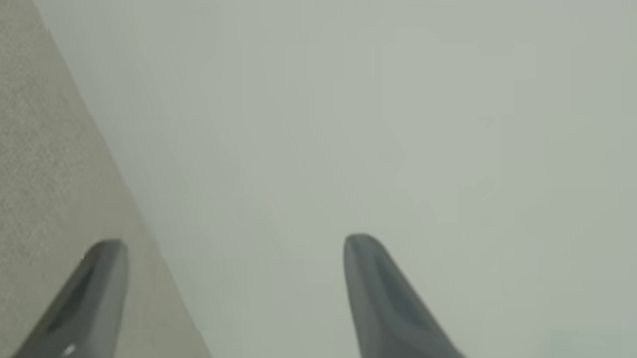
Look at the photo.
### farther from camera: the spot at pixel <24, 188> or the spot at pixel <534, 104>?
a: the spot at pixel <24, 188>
b: the spot at pixel <534, 104>
b: the spot at pixel <534, 104>

### depth of the spot at pixel <59, 321>
a: 8.0 centimetres
b: 29.9 centimetres
c: 57.7 centimetres
d: 15.4 centimetres
a: 8.0 centimetres

### What depth does the camera see the spot at pixel <507, 73> at?
a: 65.6 centimetres
b: 110.7 centimetres
a: 65.6 centimetres

